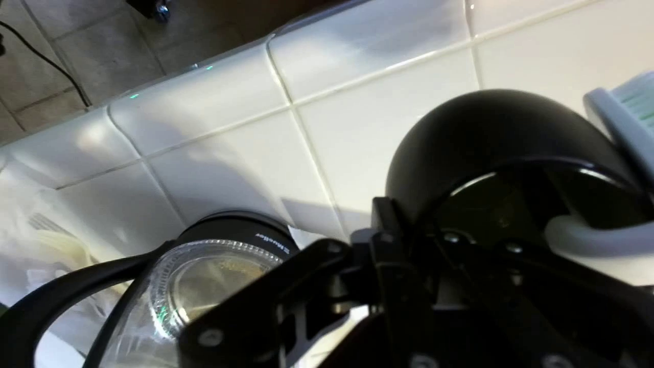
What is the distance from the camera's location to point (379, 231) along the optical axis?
0.437 ft

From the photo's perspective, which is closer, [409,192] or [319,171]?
[409,192]

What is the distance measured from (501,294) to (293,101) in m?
0.261

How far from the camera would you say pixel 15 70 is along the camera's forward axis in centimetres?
129.8

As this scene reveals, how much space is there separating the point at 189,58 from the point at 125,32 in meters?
0.211

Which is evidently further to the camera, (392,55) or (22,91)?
(22,91)

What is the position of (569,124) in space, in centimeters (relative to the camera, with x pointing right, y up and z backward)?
(9.3, 2.4, -14.6)

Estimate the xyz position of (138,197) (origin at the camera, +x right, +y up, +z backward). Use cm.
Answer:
(-19.1, -1.2, -37.6)

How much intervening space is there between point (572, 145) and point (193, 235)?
29.8cm

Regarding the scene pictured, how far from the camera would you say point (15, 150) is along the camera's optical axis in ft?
1.154

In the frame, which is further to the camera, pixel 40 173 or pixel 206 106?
pixel 40 173

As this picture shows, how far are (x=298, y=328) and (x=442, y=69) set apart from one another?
262mm

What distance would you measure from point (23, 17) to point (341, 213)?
142.4cm

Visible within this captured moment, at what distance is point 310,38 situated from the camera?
0.969 feet

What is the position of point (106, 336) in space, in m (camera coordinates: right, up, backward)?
(-0.164, -0.111, -0.275)

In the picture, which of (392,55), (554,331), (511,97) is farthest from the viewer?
(392,55)

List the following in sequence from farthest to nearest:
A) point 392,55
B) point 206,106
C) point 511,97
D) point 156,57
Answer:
point 156,57 > point 206,106 > point 392,55 > point 511,97

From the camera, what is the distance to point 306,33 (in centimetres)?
29.5

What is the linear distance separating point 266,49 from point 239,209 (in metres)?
0.159

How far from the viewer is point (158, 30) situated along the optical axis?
121.6 centimetres

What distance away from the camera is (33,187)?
0.371 metres

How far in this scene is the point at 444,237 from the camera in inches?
5.07

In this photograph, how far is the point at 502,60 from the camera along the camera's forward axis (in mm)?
300
